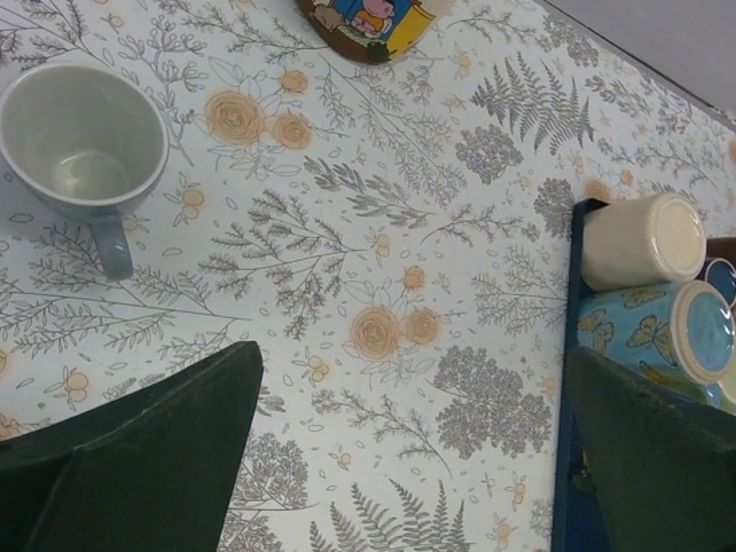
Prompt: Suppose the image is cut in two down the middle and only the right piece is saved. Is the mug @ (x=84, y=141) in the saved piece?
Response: No

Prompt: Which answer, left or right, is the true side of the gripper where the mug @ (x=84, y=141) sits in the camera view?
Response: Left

